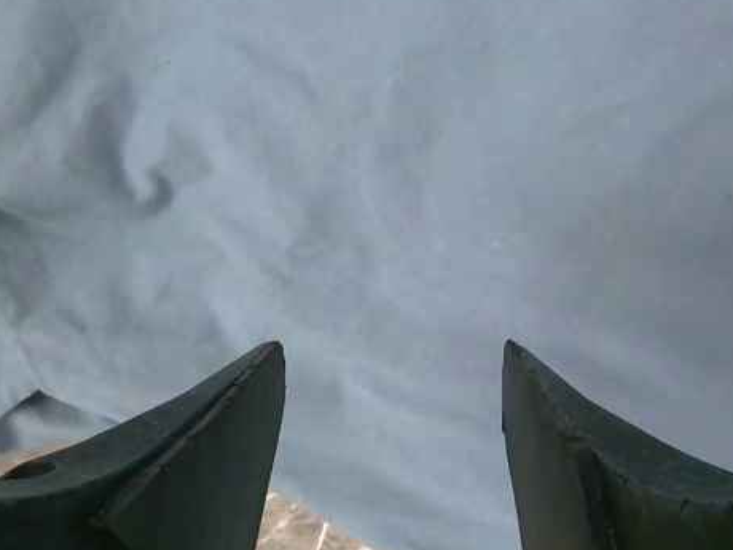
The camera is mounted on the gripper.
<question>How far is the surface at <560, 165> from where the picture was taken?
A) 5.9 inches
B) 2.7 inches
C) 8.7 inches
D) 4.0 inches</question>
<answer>C</answer>
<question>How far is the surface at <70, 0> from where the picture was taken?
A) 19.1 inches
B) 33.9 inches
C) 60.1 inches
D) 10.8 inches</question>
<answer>D</answer>
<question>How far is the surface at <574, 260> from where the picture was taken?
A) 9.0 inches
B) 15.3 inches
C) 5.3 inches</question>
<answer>A</answer>
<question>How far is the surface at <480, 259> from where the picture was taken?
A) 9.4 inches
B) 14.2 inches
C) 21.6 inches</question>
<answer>A</answer>
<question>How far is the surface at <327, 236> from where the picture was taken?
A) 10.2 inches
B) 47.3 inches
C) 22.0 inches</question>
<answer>A</answer>
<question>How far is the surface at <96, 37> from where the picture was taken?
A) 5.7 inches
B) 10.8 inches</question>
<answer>B</answer>
